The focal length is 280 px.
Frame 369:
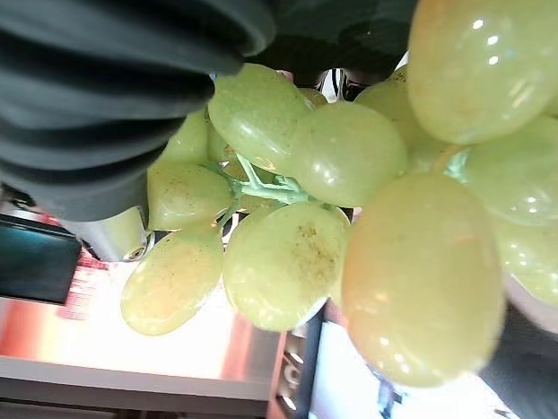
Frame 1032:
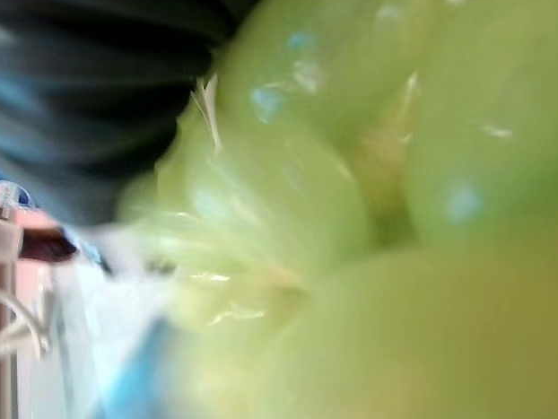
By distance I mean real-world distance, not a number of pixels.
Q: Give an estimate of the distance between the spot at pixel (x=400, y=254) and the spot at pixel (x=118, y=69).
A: 0.07 meters
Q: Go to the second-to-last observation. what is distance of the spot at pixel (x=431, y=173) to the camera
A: 0.07 meters
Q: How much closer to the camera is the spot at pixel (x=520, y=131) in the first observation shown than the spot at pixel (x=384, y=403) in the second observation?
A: 0.04 meters
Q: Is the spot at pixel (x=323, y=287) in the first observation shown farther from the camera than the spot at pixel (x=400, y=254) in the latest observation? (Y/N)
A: Y
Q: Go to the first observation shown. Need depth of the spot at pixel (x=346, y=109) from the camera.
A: 0.07 meters
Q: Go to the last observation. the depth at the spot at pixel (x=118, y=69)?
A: 0.05 meters
